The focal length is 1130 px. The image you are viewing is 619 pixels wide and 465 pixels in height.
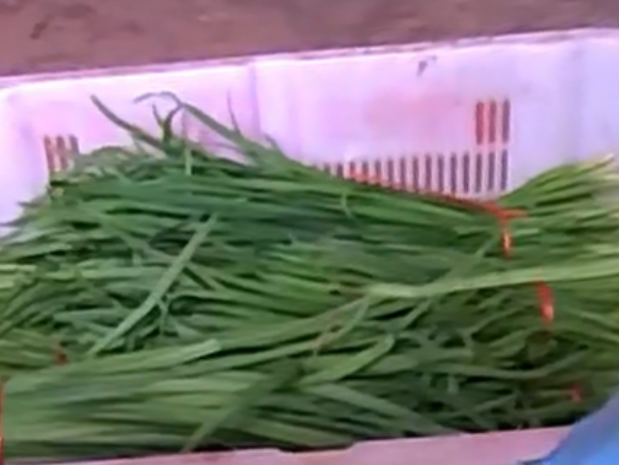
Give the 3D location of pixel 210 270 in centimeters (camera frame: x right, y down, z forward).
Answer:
(-6.9, 2.6, 78.7)

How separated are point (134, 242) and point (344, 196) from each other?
17.4cm

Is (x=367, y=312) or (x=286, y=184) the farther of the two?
(x=286, y=184)

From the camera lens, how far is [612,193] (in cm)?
94.8

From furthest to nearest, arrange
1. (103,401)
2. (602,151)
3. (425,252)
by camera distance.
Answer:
(602,151)
(425,252)
(103,401)

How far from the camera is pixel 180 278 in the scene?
77.3 cm

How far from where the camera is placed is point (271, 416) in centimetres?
69.0

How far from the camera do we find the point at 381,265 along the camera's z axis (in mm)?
836

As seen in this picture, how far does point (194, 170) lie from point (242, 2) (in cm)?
86.3

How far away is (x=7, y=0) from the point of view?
1709mm

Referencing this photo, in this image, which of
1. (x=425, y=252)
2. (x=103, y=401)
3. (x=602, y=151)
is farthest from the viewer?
(x=602, y=151)

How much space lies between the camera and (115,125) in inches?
35.37

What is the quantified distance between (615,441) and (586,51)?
2.323 feet

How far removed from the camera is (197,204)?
84.5 centimetres

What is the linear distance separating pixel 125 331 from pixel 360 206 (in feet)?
0.71

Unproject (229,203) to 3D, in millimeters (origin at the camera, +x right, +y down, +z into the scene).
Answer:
(-61, -22, 856)

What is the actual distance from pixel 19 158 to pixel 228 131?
0.17m

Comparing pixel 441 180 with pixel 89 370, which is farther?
pixel 441 180

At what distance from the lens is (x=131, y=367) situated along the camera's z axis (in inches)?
28.20

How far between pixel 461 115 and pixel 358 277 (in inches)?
7.84

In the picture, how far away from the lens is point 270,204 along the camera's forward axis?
86.4 centimetres

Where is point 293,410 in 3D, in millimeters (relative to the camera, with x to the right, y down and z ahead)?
(-10, 107, 692)
